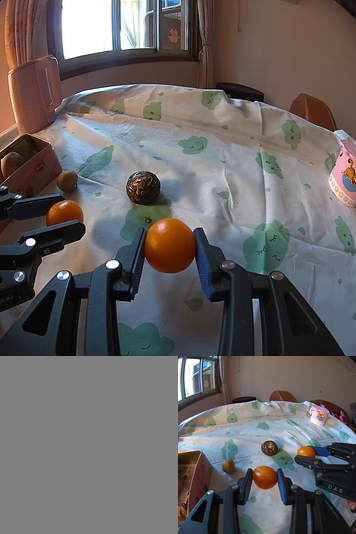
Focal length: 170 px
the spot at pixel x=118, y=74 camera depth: 45.9 in.
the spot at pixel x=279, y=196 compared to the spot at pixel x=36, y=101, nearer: The spot at pixel x=279, y=196.
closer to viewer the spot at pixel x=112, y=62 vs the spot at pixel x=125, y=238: The spot at pixel x=125, y=238.
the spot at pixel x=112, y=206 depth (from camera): 6.5 in.
